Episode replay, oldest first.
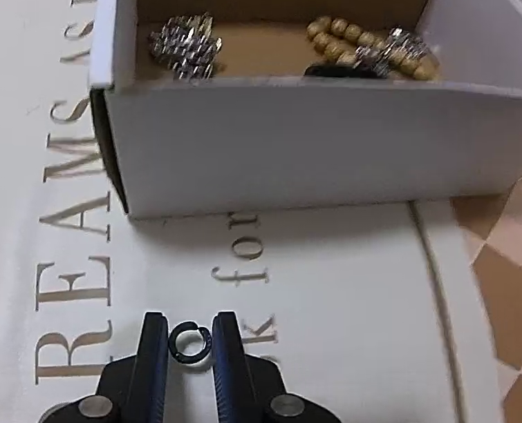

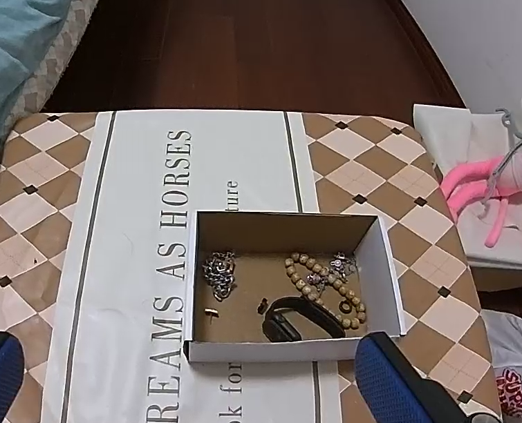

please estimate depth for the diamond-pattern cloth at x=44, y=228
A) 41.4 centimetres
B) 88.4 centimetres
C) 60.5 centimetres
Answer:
A
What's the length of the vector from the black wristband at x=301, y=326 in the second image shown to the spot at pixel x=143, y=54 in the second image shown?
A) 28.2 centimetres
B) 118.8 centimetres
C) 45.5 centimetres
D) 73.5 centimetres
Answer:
B
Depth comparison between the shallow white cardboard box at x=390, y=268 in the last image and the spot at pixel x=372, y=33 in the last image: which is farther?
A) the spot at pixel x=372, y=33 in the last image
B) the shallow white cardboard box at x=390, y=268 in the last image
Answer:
A
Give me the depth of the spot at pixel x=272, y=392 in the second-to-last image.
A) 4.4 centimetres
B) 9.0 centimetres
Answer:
B
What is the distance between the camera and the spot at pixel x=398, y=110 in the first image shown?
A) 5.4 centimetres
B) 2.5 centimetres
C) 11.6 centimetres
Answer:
C
